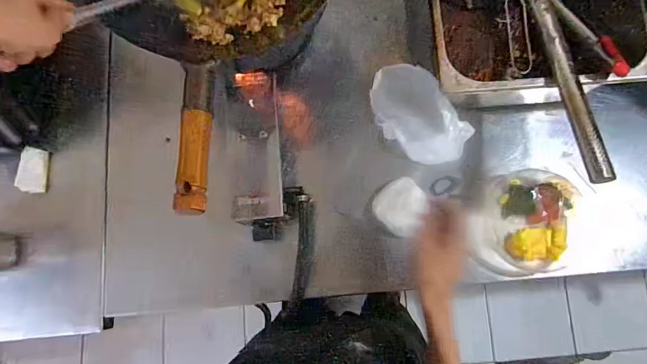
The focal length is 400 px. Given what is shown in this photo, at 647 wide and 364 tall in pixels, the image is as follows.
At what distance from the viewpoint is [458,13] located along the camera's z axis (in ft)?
2.246

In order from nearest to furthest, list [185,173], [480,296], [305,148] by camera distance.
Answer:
[185,173] < [305,148] < [480,296]

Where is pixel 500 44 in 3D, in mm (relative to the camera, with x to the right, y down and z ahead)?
(297, -229, 644)

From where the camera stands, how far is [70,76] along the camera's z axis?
0.752 metres

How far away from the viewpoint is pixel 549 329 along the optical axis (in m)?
1.410

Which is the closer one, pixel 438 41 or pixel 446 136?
pixel 438 41

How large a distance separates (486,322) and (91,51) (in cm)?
140.6

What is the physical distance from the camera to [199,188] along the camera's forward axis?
49.1 centimetres

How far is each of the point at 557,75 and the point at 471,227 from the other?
10.75 inches

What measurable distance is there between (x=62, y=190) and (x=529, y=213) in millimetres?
818

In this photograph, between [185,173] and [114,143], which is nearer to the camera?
[185,173]

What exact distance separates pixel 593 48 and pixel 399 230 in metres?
0.396

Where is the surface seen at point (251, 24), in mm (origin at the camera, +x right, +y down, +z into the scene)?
(-103, -235, 624)

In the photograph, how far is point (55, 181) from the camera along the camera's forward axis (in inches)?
30.29

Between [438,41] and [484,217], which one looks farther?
[484,217]

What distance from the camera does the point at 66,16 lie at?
43.0cm

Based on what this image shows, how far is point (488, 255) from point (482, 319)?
3.025 feet

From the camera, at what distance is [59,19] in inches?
16.43

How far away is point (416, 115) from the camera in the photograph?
68.0 centimetres

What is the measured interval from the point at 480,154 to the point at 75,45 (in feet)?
2.377

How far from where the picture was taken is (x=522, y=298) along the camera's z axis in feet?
4.727

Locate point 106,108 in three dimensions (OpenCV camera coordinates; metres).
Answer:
(-0.383, -0.131, 0.778)

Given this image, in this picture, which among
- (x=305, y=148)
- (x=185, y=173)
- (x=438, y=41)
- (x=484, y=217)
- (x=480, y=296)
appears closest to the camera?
(x=185, y=173)
